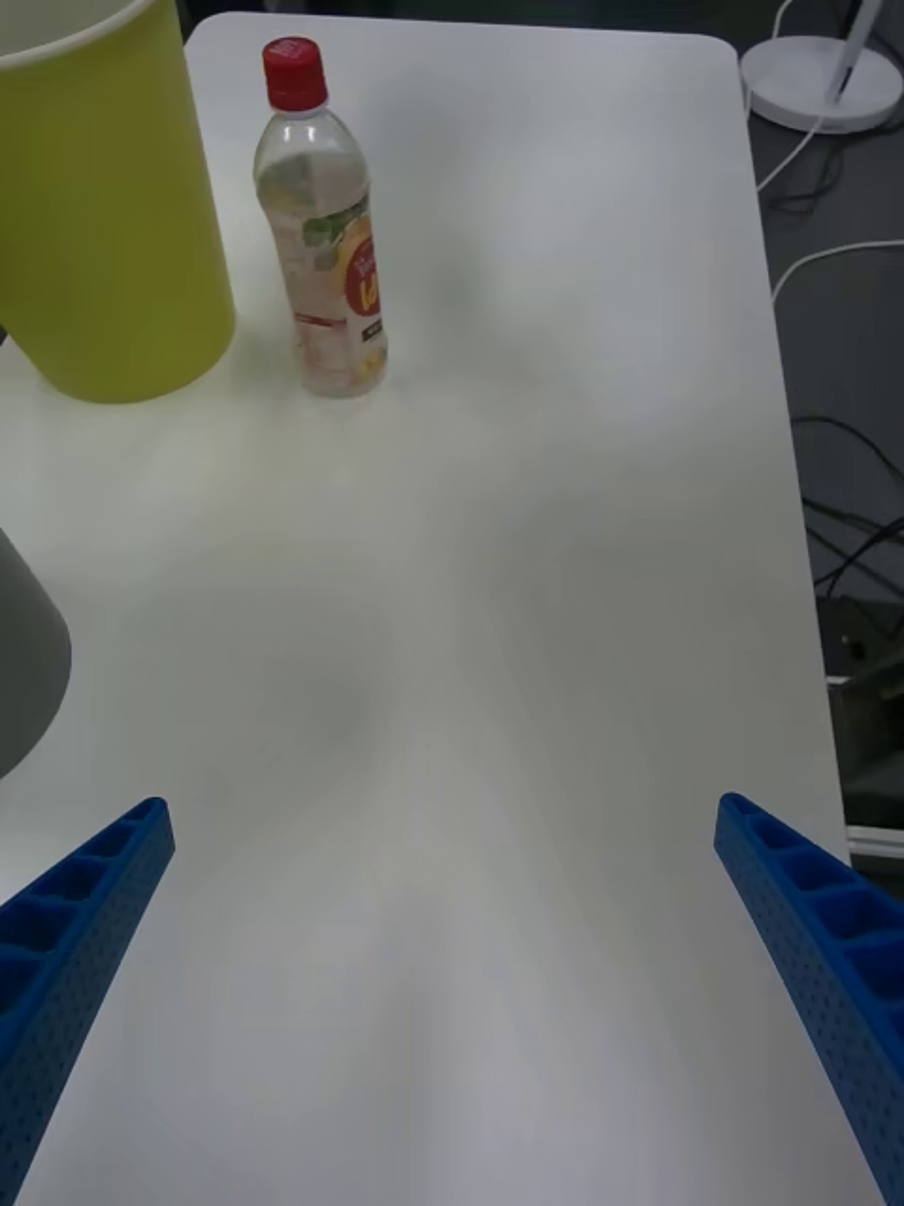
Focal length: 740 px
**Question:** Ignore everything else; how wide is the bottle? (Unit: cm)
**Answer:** Something like 5.7 cm.

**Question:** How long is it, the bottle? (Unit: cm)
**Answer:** Probably 20.9 cm.

